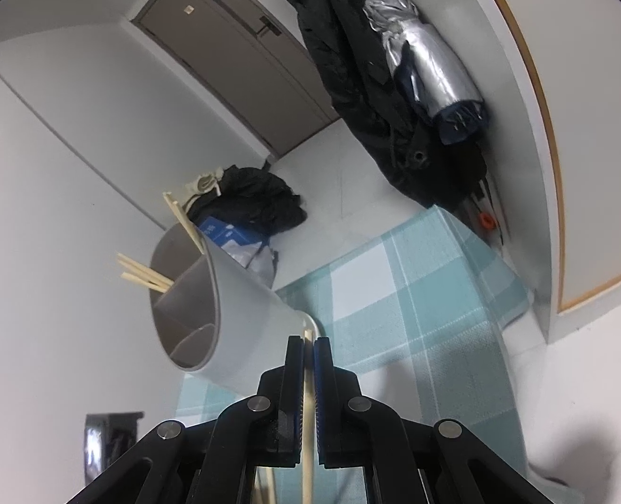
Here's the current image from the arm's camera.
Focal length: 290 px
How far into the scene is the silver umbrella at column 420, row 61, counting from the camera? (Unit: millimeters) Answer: Around 254 millimeters.
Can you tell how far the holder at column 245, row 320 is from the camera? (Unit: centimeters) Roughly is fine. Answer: 22 centimeters or so.
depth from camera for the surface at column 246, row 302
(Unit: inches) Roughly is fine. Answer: I'd estimate 9 inches.
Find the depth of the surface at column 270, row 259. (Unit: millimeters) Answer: About 1324 millimeters.
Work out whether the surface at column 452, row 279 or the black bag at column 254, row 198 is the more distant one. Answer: the black bag at column 254, row 198
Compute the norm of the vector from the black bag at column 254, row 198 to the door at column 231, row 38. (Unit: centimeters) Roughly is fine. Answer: I'd say 161 centimeters.
